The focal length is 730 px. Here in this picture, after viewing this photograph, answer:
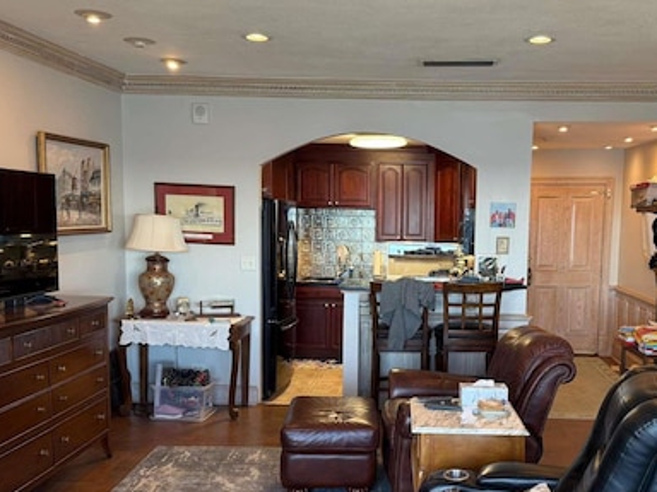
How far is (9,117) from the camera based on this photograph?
4624mm

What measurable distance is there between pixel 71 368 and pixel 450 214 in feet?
16.0

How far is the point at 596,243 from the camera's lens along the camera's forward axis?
8.19m

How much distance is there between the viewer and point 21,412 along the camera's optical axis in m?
3.73

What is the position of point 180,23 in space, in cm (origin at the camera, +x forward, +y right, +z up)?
(425, -80, 123)

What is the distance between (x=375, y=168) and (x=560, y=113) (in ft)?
9.34

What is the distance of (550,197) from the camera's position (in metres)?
8.27

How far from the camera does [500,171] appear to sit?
19.1 ft

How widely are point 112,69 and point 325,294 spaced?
3.39 meters

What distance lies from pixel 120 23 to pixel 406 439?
280cm

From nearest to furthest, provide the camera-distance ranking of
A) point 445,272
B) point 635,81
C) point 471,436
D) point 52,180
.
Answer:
1. point 471,436
2. point 52,180
3. point 635,81
4. point 445,272

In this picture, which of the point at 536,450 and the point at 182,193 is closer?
the point at 536,450

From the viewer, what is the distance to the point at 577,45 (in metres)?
4.35

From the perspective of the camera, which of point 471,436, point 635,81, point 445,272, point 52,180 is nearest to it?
point 471,436

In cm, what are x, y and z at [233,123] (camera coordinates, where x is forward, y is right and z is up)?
(605, -74, 97)

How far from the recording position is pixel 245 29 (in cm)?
433

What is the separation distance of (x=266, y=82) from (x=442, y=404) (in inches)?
124

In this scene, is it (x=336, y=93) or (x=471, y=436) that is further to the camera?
(x=336, y=93)

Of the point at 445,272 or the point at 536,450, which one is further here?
the point at 445,272

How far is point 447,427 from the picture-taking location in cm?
337

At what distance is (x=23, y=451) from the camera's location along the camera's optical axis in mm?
3734

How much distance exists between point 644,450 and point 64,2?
11.4 ft

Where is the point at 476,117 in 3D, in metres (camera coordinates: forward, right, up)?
(5.82, 1.19, 1.03)
